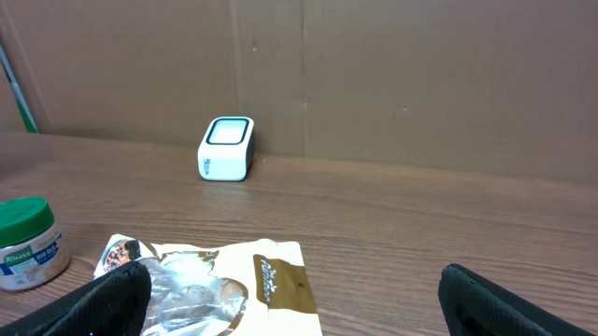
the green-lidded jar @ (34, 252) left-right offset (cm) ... left by 28.2
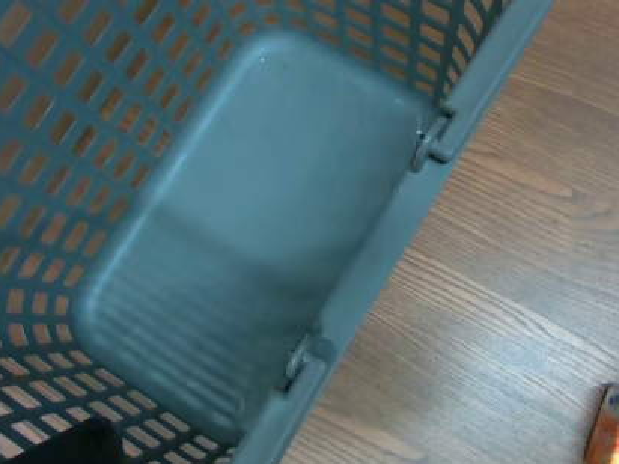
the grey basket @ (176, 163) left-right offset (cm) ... left by 19.5
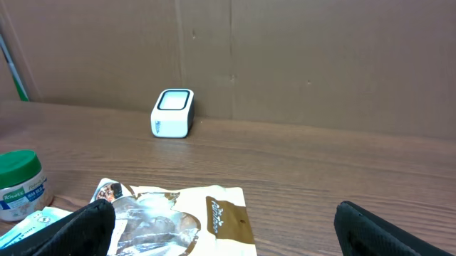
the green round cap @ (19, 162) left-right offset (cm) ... left by 29.0
